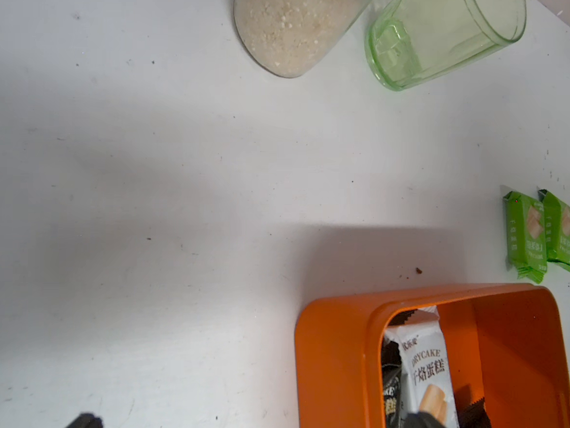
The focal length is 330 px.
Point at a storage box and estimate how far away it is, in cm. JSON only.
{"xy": [502, 328], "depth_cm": 25.8}
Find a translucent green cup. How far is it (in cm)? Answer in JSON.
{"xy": [453, 14], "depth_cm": 19.2}
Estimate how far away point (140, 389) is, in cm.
15.0
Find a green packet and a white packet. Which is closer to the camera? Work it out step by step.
Green packet: at (560, 215), depth ≈ 35.0 cm
White packet: at (427, 395), depth ≈ 19.0 cm
Comparison: 19.0 < 35.0
Closer: white packet
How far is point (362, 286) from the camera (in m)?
0.22
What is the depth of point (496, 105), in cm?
34.1
